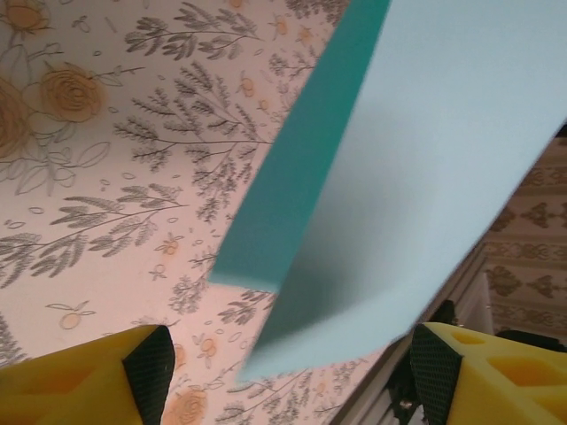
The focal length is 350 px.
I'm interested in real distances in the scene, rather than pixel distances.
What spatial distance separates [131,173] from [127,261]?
0.050 metres

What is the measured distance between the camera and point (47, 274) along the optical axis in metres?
0.168

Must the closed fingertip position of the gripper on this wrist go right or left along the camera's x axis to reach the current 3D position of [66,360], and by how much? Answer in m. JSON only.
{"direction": "left", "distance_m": 0.048}

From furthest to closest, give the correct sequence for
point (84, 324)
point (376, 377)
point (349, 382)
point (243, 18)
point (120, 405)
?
point (376, 377) > point (349, 382) > point (243, 18) > point (84, 324) > point (120, 405)

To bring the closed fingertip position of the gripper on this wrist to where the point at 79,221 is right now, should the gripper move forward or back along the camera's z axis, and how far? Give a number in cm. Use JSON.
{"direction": "forward", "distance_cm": 8.4}

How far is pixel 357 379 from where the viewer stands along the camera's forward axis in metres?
0.360

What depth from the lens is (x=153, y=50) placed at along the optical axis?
206 mm

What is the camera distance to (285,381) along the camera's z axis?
0.286 m

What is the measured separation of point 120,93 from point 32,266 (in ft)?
0.333

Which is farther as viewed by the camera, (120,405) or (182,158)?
(182,158)

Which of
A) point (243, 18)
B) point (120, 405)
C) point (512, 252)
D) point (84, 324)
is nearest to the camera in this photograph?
point (120, 405)

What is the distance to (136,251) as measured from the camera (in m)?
0.199

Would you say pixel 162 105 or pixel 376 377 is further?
pixel 376 377

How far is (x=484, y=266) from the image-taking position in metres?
0.674

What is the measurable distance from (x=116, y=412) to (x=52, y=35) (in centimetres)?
18.4

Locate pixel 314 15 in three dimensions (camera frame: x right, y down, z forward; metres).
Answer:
(0.026, -0.181, 0.313)

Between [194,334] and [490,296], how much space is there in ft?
2.222

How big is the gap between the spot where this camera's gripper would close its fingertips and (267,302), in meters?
0.181

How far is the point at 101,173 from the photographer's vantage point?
0.186m

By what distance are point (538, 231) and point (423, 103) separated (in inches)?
26.07

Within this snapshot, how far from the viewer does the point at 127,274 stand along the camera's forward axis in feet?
0.640

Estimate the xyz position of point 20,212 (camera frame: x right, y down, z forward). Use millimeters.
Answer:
(-125, 0, 160)

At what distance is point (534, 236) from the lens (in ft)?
1.994

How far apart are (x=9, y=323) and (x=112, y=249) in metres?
0.055

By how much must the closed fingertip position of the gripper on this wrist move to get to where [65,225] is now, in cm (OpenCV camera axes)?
(-11.4, -2.8, 8.0)

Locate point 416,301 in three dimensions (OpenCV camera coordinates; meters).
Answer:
(0.046, 0.031, 0.121)
